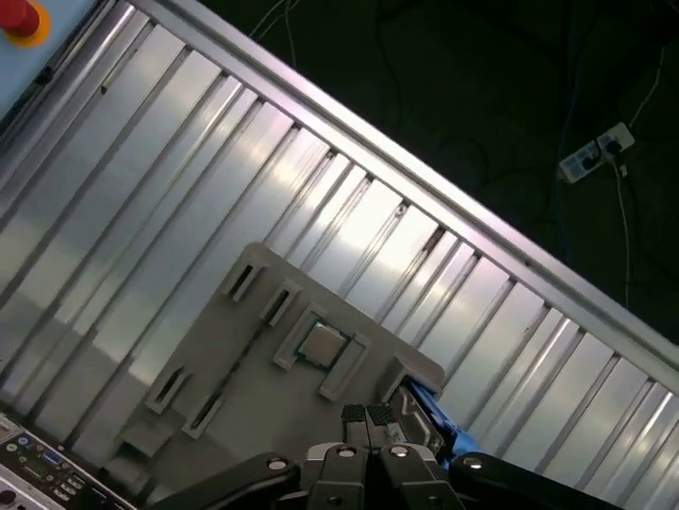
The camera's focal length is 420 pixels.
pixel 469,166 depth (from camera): 1.24 m
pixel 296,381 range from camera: 0.36 m
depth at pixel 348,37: 1.23 m
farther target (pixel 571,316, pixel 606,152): pixel 606,152
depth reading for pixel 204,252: 0.37 m
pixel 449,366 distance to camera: 0.38 m
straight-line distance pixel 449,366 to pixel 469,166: 0.98 m
